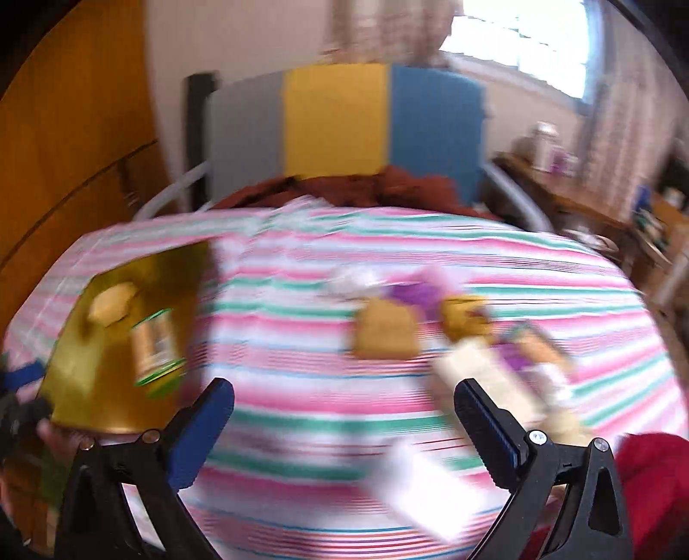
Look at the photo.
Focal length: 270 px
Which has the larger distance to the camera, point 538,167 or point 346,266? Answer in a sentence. Point 538,167 is farther.
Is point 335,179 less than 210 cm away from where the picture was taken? Yes.
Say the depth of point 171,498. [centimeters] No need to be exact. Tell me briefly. Around 4 cm.
